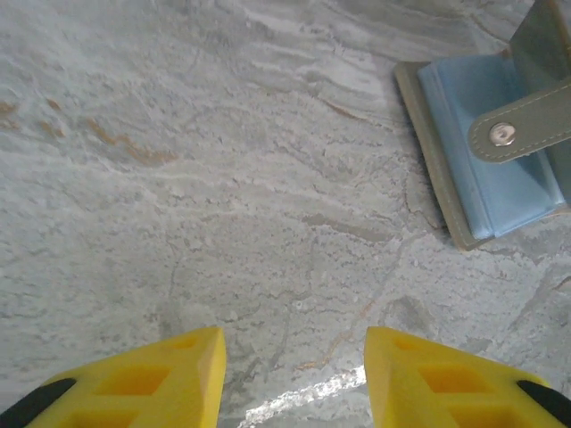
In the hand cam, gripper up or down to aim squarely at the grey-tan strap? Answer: From the wrist cam's viewpoint, getting the tool on the grey-tan strap means going up.
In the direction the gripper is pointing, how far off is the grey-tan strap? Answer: Measured along the approach axis, the fingertips are short of the grey-tan strap by 3.0 inches.
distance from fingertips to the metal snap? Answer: The metal snap is located 4.8 inches from the end effector's fingertips.
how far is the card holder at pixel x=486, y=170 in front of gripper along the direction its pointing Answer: The forward offset of the card holder from the gripper's fingertips along the approach axis is 4.1 inches.
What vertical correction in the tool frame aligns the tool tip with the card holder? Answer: In the eye-in-hand camera, the up/down gap between the gripper's aim and the card holder is 0.6 inches up.
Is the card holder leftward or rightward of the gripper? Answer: Relative to my fingers, the card holder is on my right.
